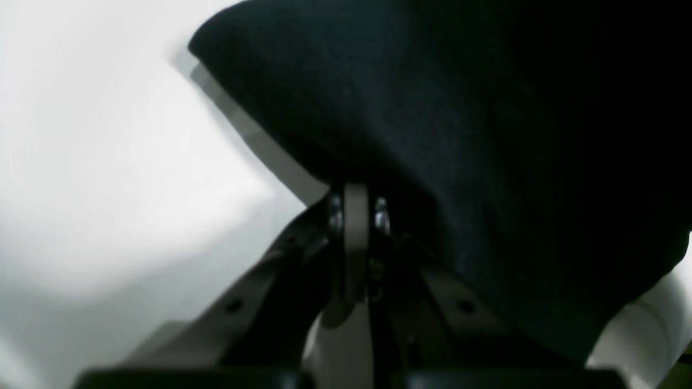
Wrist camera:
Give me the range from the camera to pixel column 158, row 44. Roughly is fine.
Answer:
0.12 metres
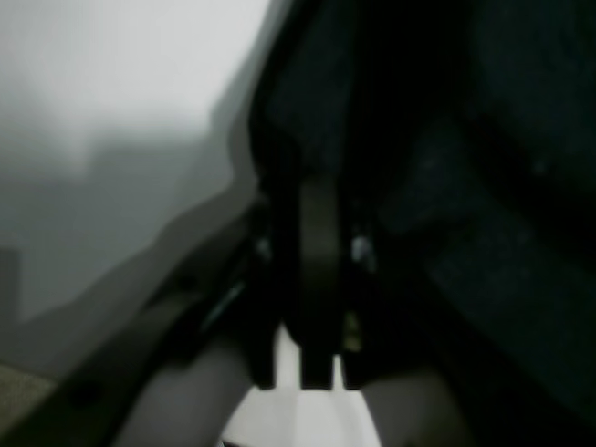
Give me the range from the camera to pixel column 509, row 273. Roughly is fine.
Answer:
0.13 metres
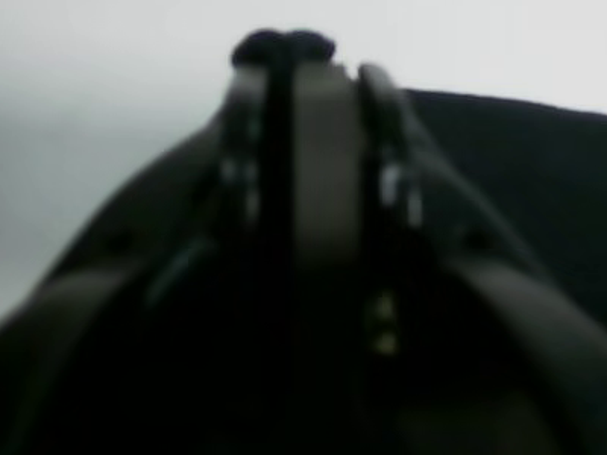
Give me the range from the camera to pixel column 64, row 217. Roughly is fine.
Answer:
0.25 metres
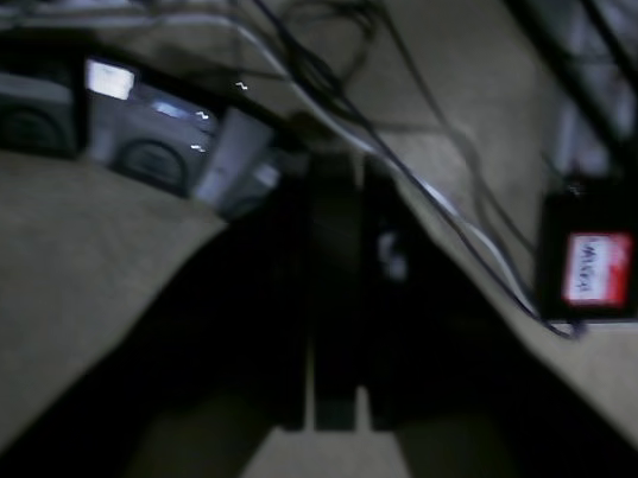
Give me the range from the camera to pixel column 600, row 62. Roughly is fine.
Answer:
0.50 metres
